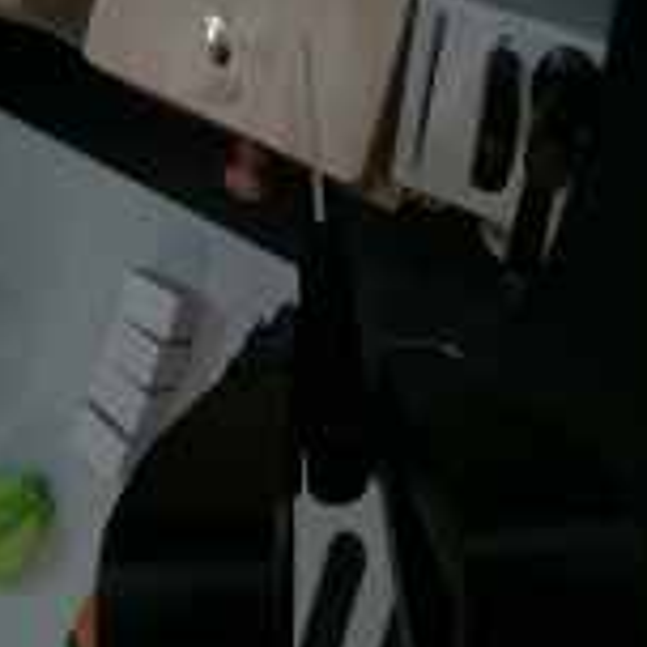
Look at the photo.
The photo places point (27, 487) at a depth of 17.2 inches.
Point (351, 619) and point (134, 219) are 9.0 inches apart.
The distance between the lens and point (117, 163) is 17.1 inches.
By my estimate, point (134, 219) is 16.9 inches from the camera.
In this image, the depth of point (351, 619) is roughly 15.7 inches.
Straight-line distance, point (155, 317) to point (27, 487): 5.4 inches.
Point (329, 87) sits 11.1 inches from the camera.
